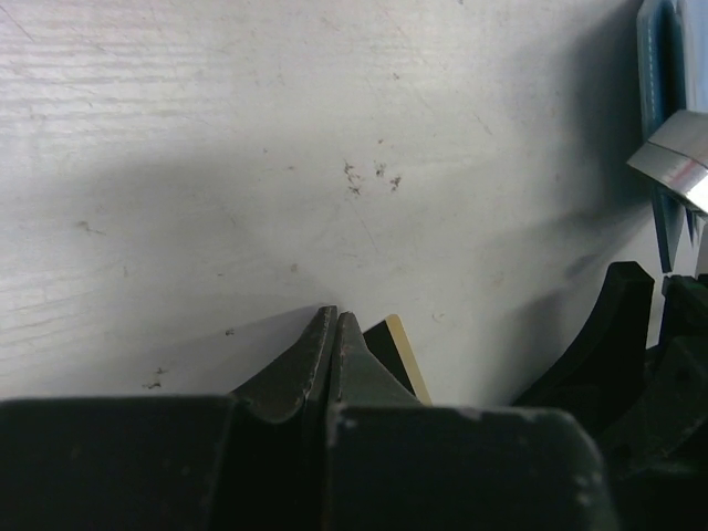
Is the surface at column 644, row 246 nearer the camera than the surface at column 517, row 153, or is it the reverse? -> The surface at column 517, row 153 is closest.
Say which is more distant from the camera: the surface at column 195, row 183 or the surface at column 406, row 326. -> The surface at column 406, row 326 is further.
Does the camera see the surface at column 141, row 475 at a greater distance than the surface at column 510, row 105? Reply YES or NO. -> NO
